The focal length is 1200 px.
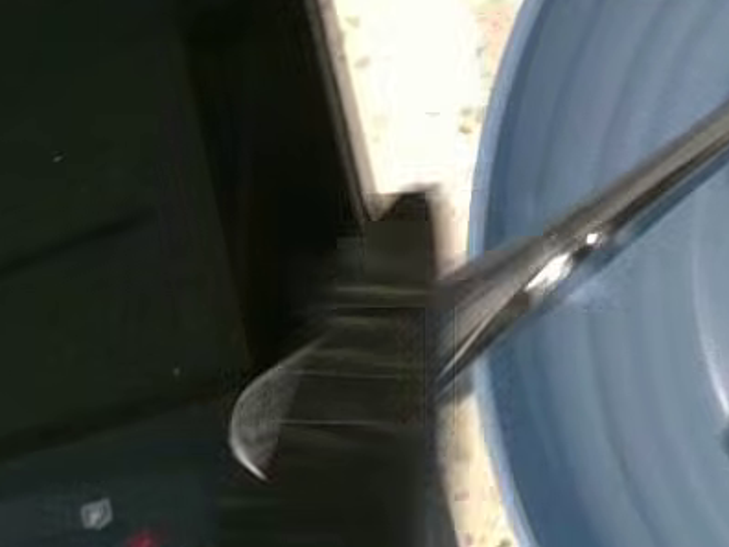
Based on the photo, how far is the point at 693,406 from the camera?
191 mm

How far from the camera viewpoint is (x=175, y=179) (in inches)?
9.38

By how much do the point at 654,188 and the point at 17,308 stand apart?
138mm

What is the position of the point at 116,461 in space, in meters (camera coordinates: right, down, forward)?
(-0.048, 0.037, 0.243)

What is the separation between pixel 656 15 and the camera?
7.50 inches

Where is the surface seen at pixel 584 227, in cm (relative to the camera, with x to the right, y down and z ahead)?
(3.4, -0.7, 18.2)

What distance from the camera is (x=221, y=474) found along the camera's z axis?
0.758 ft

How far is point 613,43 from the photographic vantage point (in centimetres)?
19.2

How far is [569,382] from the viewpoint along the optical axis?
0.194 meters

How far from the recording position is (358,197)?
222 millimetres

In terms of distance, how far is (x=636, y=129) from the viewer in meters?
0.194

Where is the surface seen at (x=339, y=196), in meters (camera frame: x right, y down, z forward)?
(-0.004, -0.014, 0.222)

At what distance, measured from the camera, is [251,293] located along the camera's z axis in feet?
0.753
